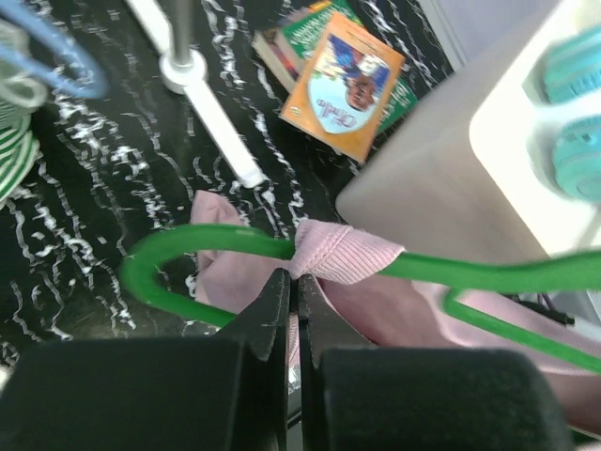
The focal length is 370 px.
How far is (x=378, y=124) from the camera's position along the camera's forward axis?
52.8cm

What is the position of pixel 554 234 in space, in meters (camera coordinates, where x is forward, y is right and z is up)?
(0.340, 0.237, -0.005)

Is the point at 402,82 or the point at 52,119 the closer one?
the point at 52,119

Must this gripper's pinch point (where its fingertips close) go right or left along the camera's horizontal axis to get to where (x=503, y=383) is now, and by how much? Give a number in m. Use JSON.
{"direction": "right", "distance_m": 0.020}

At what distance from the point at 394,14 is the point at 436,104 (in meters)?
0.287

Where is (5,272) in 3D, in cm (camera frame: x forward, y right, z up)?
(41.7, -34.2, -5.1)

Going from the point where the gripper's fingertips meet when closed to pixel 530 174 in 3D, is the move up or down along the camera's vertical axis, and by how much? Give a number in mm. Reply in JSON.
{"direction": "up", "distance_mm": 72}

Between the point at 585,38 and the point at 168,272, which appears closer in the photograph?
the point at 585,38

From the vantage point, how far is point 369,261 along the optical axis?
13.8 cm

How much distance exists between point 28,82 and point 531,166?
1.370 feet

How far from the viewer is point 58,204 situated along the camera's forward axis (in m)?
0.444

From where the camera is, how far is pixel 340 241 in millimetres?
139

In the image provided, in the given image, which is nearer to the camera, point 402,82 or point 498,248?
point 498,248

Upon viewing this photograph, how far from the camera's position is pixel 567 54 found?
332mm

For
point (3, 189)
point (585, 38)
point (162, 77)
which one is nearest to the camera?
point (585, 38)

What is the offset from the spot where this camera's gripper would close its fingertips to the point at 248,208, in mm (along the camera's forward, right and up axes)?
(365, -73, 48)

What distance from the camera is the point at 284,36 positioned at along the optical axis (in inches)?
20.11

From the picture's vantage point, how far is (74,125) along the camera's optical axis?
0.462 m

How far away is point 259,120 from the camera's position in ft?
1.765

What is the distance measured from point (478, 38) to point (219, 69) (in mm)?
508

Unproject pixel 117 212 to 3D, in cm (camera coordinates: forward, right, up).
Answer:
(46.2, -23.4, 2.1)

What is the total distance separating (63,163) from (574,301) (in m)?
0.865

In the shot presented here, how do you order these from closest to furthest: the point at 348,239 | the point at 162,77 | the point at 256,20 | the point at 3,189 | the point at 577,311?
the point at 348,239
the point at 3,189
the point at 162,77
the point at 256,20
the point at 577,311

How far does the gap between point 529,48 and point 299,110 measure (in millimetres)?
265

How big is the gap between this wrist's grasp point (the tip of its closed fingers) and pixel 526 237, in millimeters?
270

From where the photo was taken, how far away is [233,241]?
15.7 centimetres

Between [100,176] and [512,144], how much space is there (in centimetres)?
47.2
